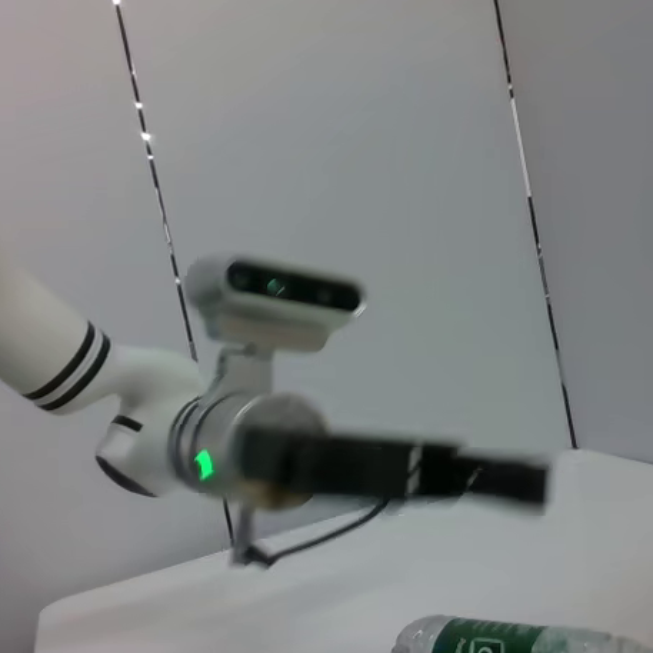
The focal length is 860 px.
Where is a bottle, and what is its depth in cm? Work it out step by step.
Location: (440, 646)
Opposite edges: (395, 645), (640, 645)
Size in the image = 640 − 395 = 245 px
Real size ≈ 12.5 cm
Distance from the camera = focal length × real size ÷ size in the image = 860 × 12.5 ÷ 245 = 43.9 cm
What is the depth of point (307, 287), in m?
0.49
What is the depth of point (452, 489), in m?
0.44
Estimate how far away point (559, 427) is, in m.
1.01
